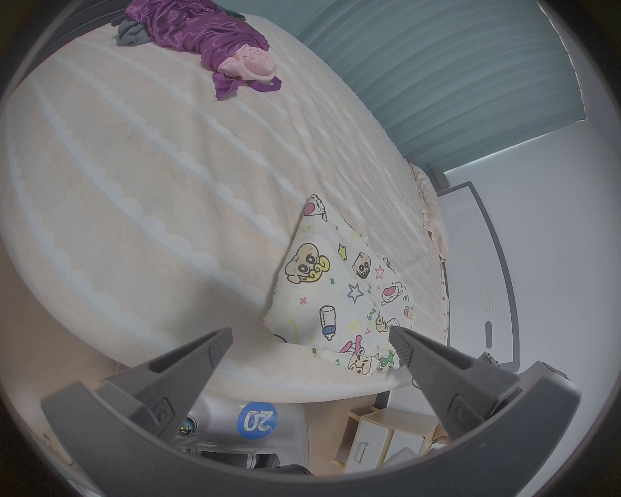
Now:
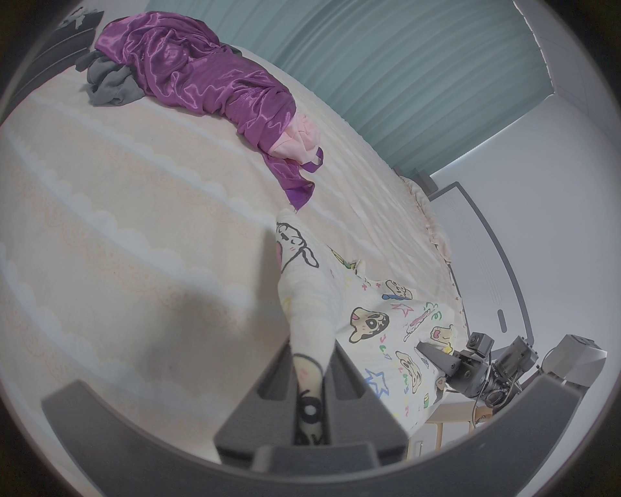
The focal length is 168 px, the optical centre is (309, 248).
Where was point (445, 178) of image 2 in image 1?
[458, 177]
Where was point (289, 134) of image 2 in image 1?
[234, 57]
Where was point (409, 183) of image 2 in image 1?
[416, 170]
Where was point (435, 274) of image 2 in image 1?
[414, 250]
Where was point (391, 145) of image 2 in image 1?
[406, 131]
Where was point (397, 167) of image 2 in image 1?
[411, 157]
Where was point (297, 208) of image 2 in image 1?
[218, 100]
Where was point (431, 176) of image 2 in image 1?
[445, 173]
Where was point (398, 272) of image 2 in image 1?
[335, 195]
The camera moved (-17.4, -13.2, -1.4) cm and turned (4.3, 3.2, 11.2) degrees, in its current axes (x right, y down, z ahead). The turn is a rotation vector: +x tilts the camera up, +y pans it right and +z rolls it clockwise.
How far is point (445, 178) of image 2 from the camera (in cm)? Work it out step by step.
In image 1: (458, 177)
Lens distortion: too large to triangulate
Estimated depth: about 135.5 cm
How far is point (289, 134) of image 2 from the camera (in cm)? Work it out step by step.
In image 1: (234, 57)
Lens distortion: too large to triangulate
Estimated depth: about 20.1 cm
